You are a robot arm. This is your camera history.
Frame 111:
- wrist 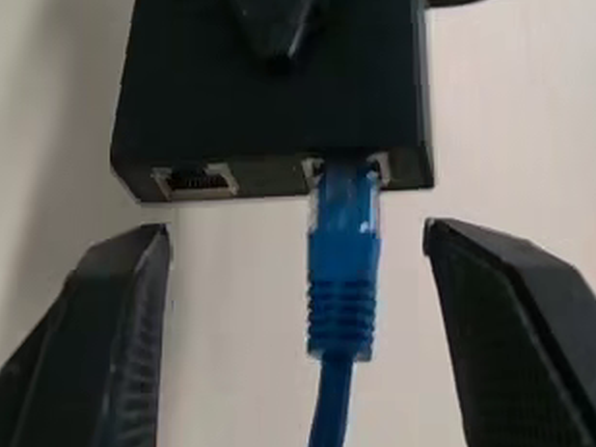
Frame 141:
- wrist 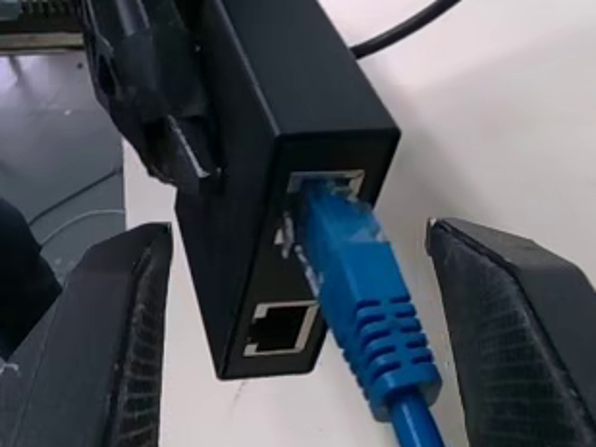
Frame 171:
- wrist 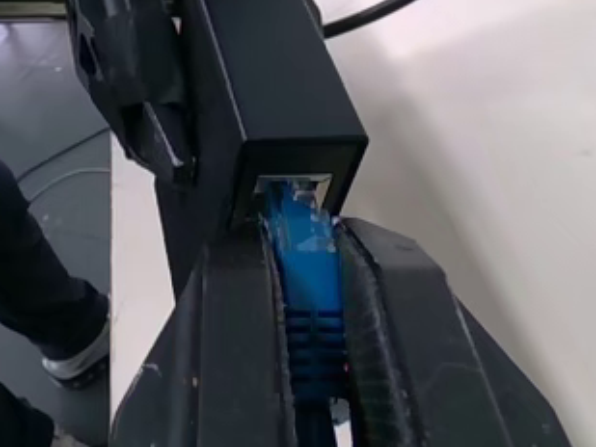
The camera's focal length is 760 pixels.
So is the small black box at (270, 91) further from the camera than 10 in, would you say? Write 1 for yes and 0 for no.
0
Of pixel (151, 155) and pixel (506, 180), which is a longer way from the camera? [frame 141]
Pixel (506, 180)
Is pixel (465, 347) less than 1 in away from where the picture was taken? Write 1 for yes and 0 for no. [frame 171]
0
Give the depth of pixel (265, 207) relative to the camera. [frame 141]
~4.4 in
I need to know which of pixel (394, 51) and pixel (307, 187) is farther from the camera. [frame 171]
Pixel (394, 51)
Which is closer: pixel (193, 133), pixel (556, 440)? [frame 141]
Pixel (556, 440)
